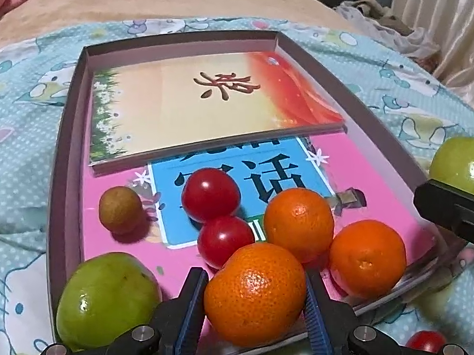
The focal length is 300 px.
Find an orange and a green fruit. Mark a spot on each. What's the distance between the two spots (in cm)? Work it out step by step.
Orange: pixel (253, 299), depth ≈ 9.6 cm
Green fruit: pixel (463, 164), depth ≈ 11.1 cm
Gap across the image ≈ 10.6 cm
Depth gap = 11.1 - 9.6 = 1.5 cm
Total distance = √(gap across the image² + depth gap²) = √(10.6² + 1.5²) = 10.7 cm
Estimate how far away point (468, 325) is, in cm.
15.1
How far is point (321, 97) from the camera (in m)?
0.260
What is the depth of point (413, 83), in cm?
36.3
